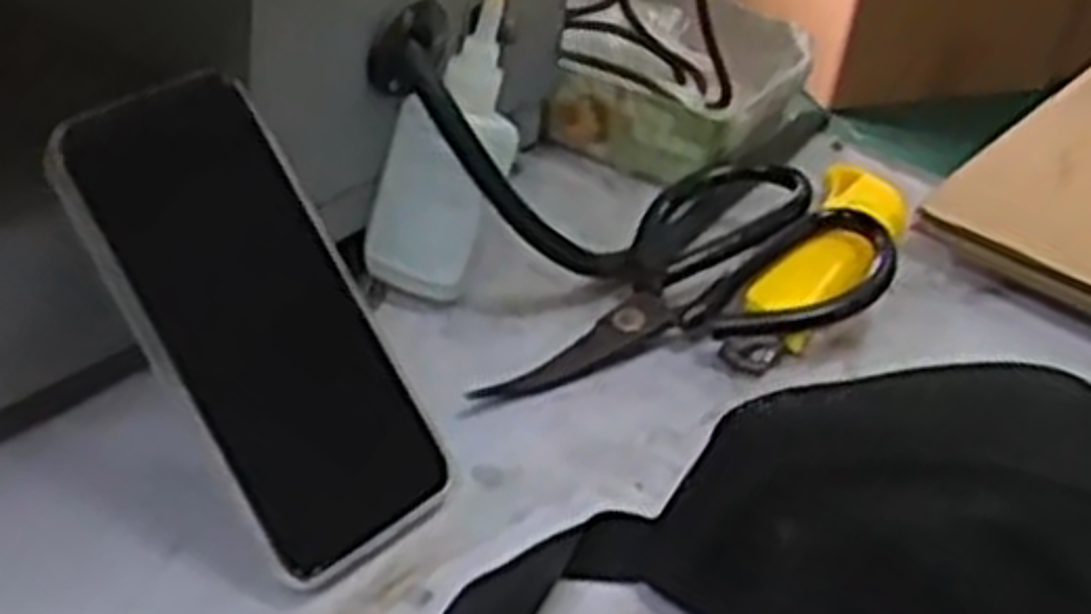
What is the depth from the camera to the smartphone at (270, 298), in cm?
49.2
